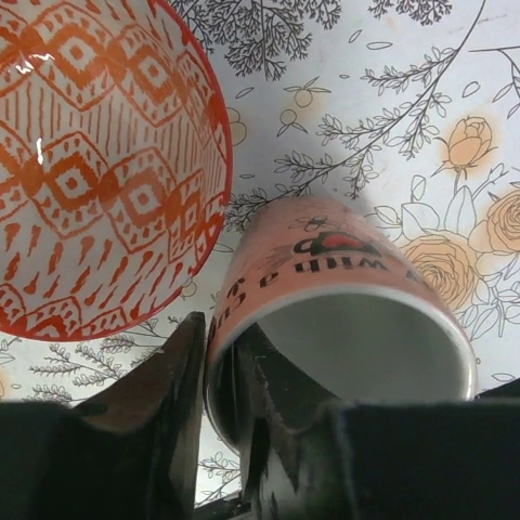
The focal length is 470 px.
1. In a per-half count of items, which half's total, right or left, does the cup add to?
Right.
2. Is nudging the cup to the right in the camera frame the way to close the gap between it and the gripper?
No.
